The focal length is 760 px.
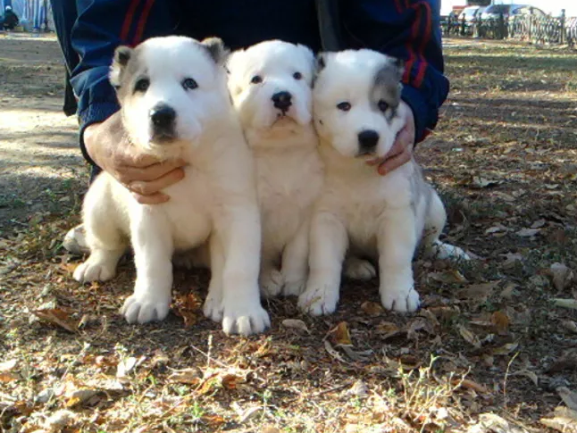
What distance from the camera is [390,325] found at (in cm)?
291

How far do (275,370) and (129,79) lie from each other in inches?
47.0

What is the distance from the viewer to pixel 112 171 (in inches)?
122

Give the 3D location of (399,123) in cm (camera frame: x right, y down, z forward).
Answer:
(46, -38, 316)

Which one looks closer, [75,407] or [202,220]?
[75,407]

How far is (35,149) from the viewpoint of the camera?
6.41 metres

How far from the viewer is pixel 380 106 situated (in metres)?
3.04

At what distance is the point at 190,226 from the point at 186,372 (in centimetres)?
67

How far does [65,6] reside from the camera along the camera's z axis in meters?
4.20

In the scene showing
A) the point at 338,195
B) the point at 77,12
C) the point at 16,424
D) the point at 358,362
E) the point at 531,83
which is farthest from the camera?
the point at 531,83

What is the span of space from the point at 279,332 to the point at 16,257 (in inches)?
61.1

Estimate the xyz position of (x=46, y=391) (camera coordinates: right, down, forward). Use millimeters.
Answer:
(-764, 554, 2410)

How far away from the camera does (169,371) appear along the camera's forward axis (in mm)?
2582

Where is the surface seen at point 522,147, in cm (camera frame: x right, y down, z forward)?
(201, -59, 659)

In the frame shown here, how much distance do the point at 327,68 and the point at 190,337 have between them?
119 cm

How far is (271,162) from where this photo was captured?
3.11 m

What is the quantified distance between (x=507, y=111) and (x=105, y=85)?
6.78 metres

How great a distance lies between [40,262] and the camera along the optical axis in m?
3.67

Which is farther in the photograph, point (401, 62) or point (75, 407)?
point (401, 62)

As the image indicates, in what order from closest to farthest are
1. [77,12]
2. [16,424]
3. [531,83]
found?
[16,424]
[77,12]
[531,83]

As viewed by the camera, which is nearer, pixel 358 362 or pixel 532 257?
pixel 358 362

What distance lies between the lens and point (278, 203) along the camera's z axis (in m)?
3.16

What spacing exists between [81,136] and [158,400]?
4.84ft
